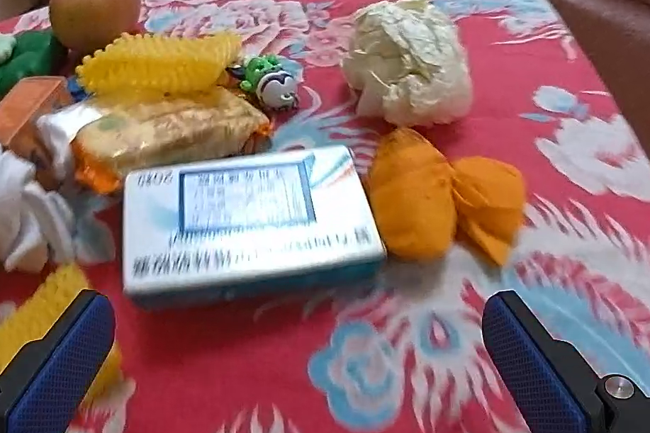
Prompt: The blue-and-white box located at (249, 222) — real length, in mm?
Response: 89 mm

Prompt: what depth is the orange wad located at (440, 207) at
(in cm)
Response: 15.1 cm

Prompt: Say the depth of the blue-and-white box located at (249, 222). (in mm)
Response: 151 mm

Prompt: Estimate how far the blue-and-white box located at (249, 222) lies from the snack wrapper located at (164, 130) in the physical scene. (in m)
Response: 0.061 m

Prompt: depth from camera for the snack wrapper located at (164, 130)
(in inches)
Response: 7.1 in

